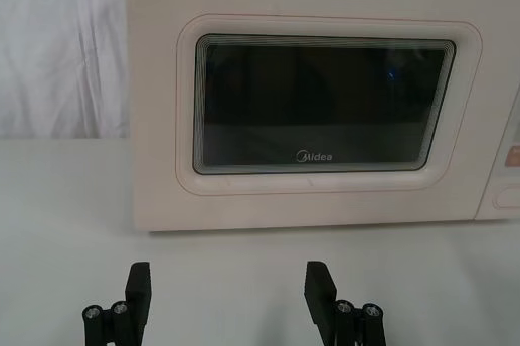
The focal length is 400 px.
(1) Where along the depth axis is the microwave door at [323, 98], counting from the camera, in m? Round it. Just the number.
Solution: 0.35
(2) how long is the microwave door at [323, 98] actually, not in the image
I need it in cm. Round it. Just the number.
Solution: 23
